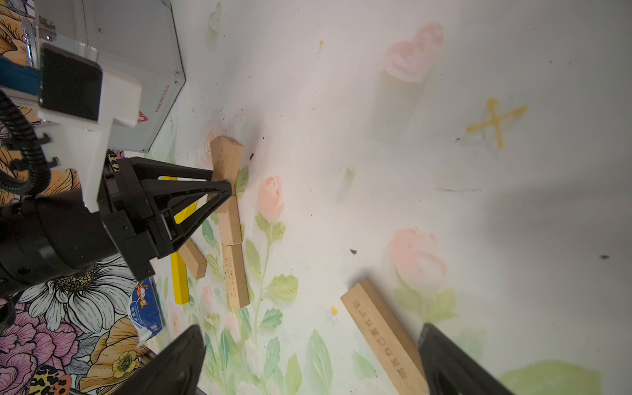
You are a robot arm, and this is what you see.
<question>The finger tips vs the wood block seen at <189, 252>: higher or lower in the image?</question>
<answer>lower</answer>
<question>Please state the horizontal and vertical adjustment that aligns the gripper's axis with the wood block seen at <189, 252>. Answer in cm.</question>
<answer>left: 20.3 / down: 14.2</answer>
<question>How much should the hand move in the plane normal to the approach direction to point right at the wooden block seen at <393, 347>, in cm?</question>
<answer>right: 5.8 / down: 6.4</answer>
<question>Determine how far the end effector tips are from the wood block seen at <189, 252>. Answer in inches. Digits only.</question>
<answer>13.4</answer>
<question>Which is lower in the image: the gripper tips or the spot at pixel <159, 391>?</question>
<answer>the spot at pixel <159, 391></answer>
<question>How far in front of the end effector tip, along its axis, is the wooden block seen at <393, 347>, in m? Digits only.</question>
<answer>0.036</answer>
